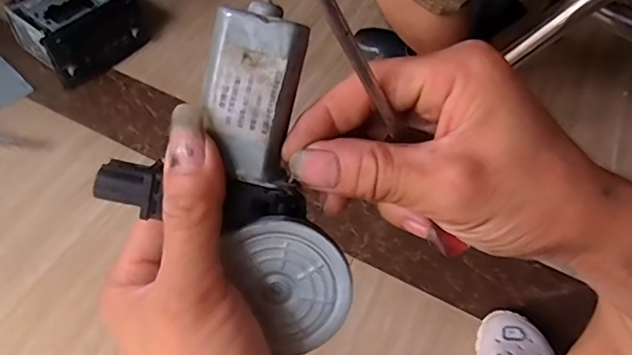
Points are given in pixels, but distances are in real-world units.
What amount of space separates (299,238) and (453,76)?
3.52 inches

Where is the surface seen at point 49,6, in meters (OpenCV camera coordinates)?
(-0.529, -0.340, 1.024)

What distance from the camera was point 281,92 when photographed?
0.673 ft

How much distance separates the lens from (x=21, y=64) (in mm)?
1066

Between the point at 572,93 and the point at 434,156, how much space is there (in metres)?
1.025

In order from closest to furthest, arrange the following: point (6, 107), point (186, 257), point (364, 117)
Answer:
point (186, 257) < point (364, 117) < point (6, 107)

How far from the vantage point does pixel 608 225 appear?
0.209m

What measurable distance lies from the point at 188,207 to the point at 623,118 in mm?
1155

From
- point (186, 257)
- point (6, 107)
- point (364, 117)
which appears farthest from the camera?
point (6, 107)

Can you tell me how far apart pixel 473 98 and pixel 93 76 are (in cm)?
101.8

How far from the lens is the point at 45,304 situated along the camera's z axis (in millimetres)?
803

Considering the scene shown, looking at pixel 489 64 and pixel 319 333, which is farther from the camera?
pixel 319 333

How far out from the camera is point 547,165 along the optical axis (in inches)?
7.86

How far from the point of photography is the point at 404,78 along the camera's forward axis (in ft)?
0.673

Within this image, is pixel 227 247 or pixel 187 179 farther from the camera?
pixel 227 247

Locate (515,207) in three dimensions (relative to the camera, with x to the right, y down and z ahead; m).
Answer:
(0.074, 0.011, 0.198)

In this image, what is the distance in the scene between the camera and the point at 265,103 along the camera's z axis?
205 mm

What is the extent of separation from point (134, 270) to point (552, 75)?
3.508 feet

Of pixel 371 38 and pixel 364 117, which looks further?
pixel 371 38

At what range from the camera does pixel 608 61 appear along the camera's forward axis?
1.138m

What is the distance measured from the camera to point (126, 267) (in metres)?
0.227

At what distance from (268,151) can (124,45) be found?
3.235 ft

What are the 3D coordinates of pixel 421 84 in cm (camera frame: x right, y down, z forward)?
(4.0, -3.6, 20.3)
